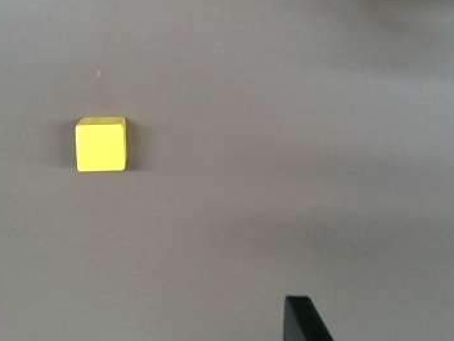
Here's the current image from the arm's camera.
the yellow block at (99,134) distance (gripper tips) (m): 0.358
